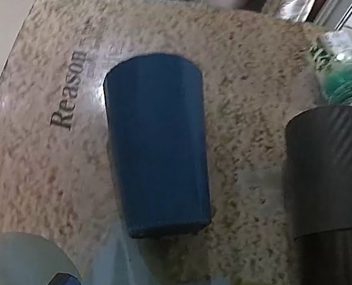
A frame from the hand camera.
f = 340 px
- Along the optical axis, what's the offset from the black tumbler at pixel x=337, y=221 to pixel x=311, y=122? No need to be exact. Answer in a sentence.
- Along the optical axis, pixel x=311, y=122 is offset behind the black tumbler at pixel x=337, y=221 by 4 centimetres.
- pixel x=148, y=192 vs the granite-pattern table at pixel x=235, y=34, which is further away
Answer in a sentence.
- Measured from the camera, the farther of pixel x=148, y=192 and the granite-pattern table at pixel x=235, y=34 is the granite-pattern table at pixel x=235, y=34.
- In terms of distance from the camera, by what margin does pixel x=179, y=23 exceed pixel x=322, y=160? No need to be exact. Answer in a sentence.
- Taking pixel x=322, y=160 as the reference, pixel x=179, y=23 is farther away by 14 centimetres.
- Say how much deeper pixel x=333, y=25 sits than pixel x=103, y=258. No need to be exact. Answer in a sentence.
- Relative to the camera, pixel x=333, y=25 is deeper than pixel x=103, y=258 by 116 centimetres.
